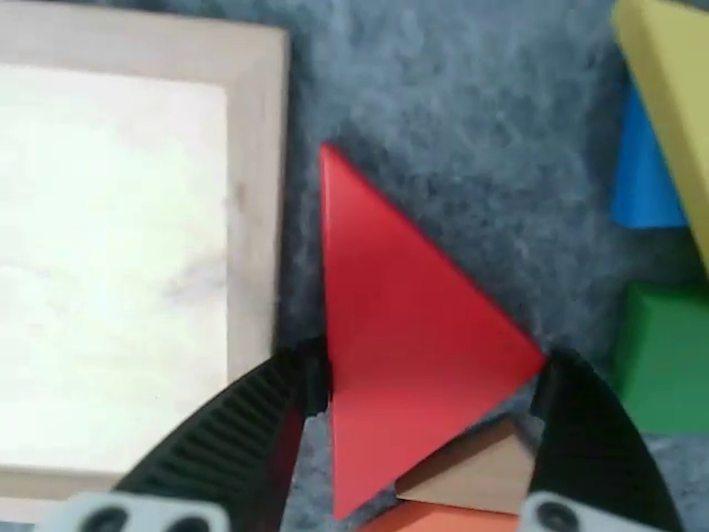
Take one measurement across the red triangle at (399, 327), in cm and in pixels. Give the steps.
Physical size ≈ 4.0 cm
Endpoints: (327, 331), (514, 323)
Size in pixels = √((514 − 327)² + (331 − 323)²) = 187 px
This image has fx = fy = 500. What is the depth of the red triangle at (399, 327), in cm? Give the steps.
Distance = focal length × physical size ÷ size in pixels = 500 × 4.0 ÷ 187 = 10.7 cm
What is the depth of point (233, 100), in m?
0.086
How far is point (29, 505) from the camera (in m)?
0.128
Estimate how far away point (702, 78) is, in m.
0.073
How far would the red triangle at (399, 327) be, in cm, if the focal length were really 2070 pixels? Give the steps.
Distance = focal length × physical size ÷ size in pixels = 2070 × 4.0 ÷ 187 = 44.3 cm
